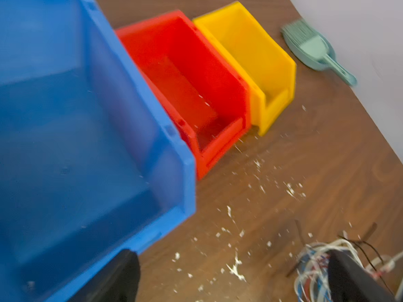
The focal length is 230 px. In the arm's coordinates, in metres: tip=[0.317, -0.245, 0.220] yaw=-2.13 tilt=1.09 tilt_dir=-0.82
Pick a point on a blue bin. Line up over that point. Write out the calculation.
Blue bin: at (6, 114)
Going straight down, the gripper lands at: (148, 271)
Offset right in the picture ≈ -0.173 m
Offset up in the picture ≈ 0.133 m
Picture right, in the arm's axes = (cos(yaw), sin(yaw)) = (cos(-2.13), sin(-2.13)) = (-0.531, -0.848)
Picture up, in the arm's axes = (-sin(yaw), cos(yaw)) = (0.848, -0.531)
Move = offset right * picture right + offset up * picture up = -0.173 * (-0.531, -0.848) + 0.133 * (0.848, -0.531) = (0.205, 0.076) m
New position = tip + move = (0.317, -0.245) + (0.205, 0.076) = (0.522, -0.169) m
Length of the move = sqrt(0.205^2 + 0.076^2) = 0.219 m
Already lined up (within 0.02 m)? 0.219 >= 0.02, so no
